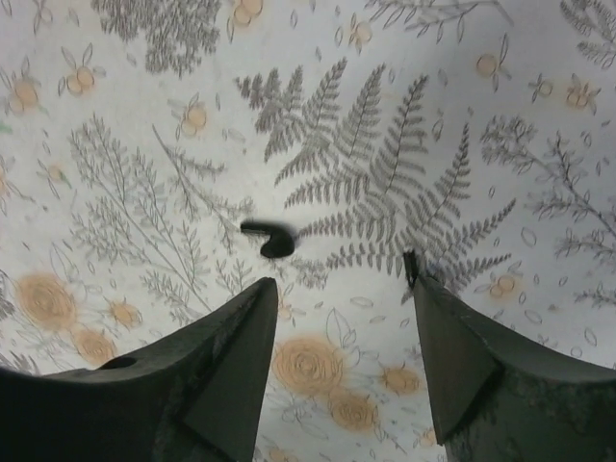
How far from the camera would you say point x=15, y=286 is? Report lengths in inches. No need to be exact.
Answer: 11in.
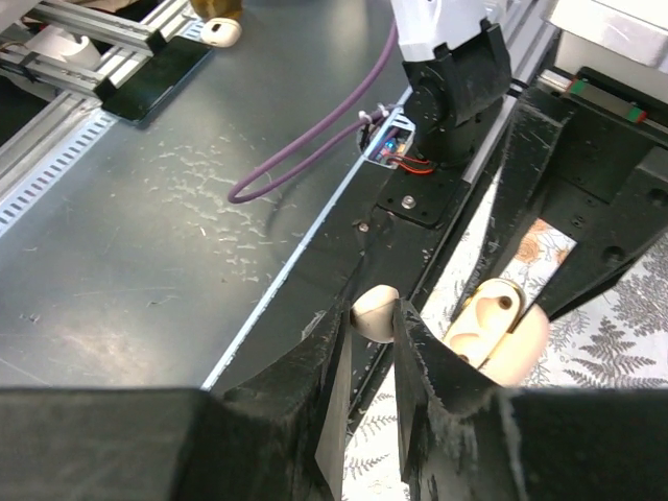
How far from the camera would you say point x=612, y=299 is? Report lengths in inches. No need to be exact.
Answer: 15in.
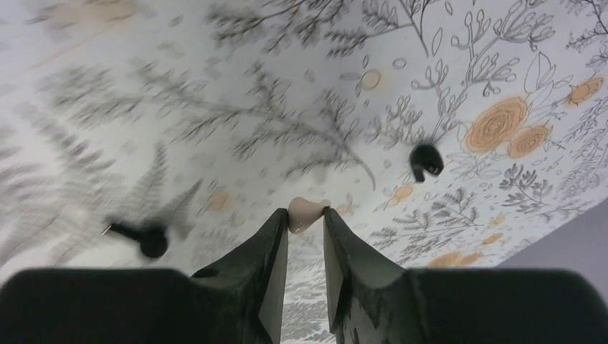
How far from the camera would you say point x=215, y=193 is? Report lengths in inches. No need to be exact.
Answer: 6in.
